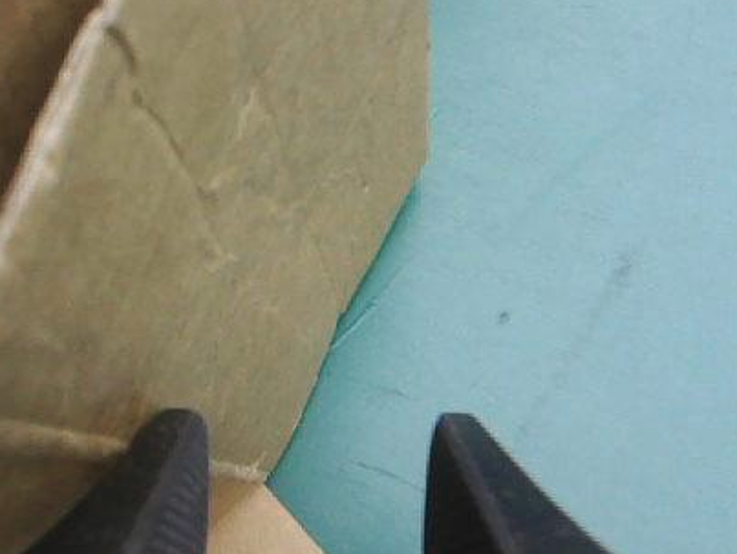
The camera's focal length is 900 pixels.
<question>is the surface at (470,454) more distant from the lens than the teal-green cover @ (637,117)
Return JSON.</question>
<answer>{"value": false}</answer>
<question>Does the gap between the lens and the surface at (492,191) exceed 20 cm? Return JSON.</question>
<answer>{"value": true}</answer>
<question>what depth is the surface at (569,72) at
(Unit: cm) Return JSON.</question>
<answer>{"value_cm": 27.8}</answer>
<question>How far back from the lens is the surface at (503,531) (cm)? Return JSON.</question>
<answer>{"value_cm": 9.1}</answer>
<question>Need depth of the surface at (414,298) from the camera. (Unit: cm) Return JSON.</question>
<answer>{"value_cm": 25.6}</answer>
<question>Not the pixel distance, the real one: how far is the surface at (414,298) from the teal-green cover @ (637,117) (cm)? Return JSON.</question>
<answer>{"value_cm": 8.8}</answer>
